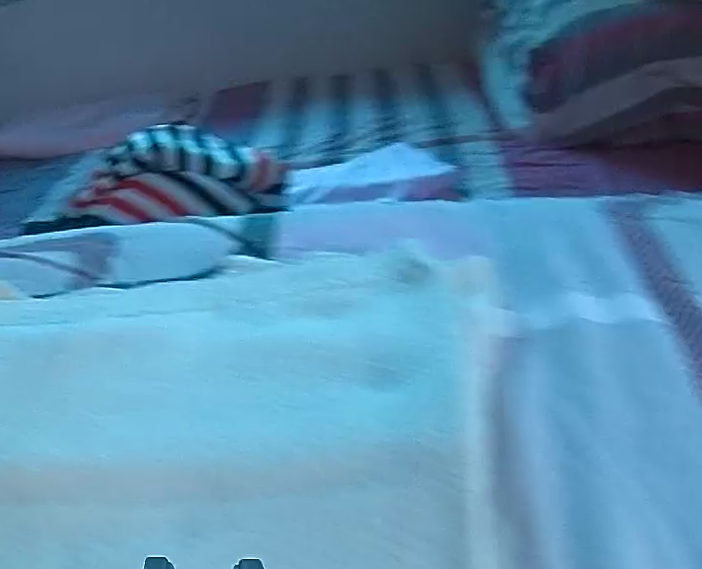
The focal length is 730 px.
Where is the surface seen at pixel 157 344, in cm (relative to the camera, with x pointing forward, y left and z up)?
(34.8, 9.3, -2.9)

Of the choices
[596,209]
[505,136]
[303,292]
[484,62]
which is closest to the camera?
[303,292]

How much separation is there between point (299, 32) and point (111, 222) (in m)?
1.069

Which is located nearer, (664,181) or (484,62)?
(664,181)

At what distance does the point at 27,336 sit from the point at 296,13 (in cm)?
157.3

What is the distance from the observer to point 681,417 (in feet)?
0.890

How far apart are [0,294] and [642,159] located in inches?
41.00

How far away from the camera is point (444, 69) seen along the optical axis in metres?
1.736

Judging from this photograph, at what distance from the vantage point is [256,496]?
255 mm

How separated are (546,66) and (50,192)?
97.3 cm

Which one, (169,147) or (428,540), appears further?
(169,147)

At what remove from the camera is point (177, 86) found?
1.852 meters

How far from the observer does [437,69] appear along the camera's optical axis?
175.0 cm

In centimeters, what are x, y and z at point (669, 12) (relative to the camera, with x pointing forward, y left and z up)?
(112.9, -56.1, 47.6)

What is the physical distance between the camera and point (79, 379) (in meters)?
0.331

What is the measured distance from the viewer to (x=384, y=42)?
5.898 ft

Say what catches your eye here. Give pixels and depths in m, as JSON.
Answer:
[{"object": "bedspread", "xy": [693, 429], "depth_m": 0.265}, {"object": "cream garment", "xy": [100, 408], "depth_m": 0.311}]

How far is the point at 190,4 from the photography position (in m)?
1.766
